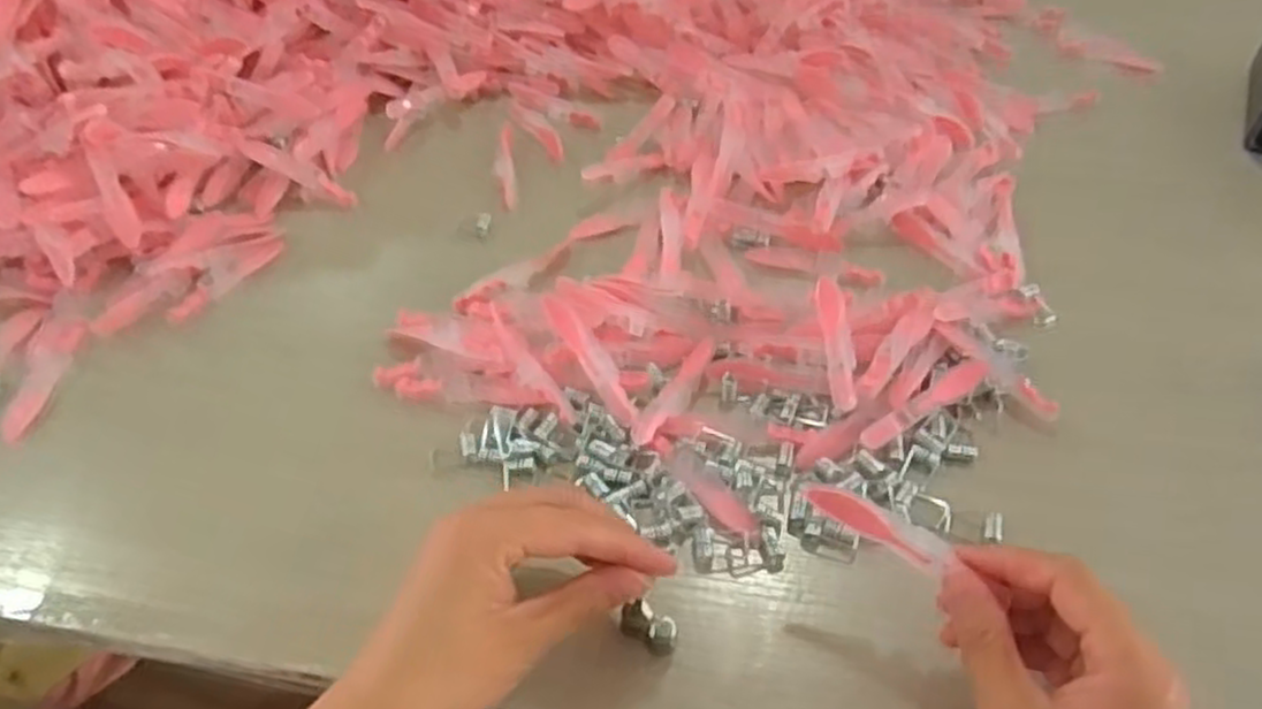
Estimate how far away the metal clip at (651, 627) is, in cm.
35.1
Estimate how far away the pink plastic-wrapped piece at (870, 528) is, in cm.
33.2
